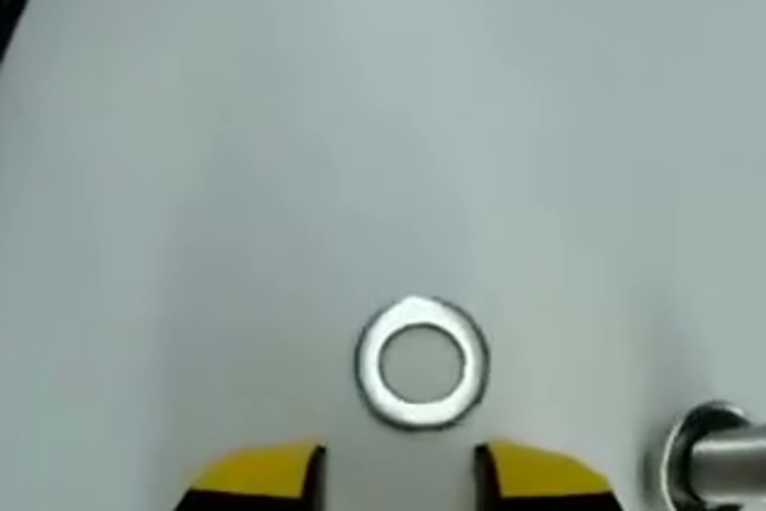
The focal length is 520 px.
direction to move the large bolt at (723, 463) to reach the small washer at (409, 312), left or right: left
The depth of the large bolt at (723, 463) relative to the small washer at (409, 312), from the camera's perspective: closer.
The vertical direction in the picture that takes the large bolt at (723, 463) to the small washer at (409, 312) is up.
